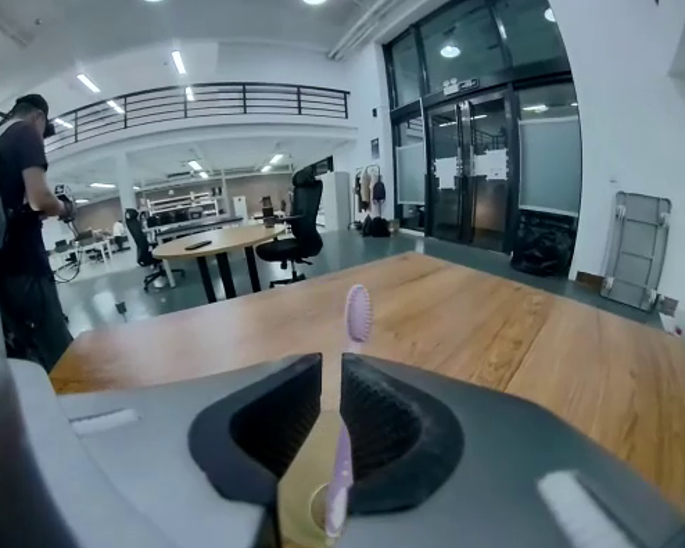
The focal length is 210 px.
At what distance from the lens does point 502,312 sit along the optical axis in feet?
1.052

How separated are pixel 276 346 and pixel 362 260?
8.083 feet

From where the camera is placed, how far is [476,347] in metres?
0.258

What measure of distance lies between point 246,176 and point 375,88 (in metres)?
3.757

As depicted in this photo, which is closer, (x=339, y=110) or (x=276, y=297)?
(x=276, y=297)

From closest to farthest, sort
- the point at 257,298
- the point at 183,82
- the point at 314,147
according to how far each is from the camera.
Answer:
1. the point at 257,298
2. the point at 183,82
3. the point at 314,147

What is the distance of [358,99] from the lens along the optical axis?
3574 millimetres

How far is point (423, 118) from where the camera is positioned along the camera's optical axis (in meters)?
2.742

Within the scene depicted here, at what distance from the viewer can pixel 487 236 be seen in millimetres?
2579

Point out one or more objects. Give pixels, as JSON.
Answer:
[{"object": "clear cup", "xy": [304, 516]}, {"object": "person", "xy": [24, 230]}, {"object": "lilac toothbrush", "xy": [357, 317]}]

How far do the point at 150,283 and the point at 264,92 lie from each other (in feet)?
12.956

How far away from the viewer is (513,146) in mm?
1881

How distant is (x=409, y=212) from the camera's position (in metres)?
3.768

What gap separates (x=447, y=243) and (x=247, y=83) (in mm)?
4614

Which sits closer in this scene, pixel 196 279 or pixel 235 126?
pixel 196 279

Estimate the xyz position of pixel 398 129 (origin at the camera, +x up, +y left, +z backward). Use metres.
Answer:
(2.724, -1.093, -3.395)

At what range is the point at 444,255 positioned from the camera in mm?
2616

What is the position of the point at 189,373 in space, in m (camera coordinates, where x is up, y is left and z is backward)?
(-0.142, 0.209, -0.238)
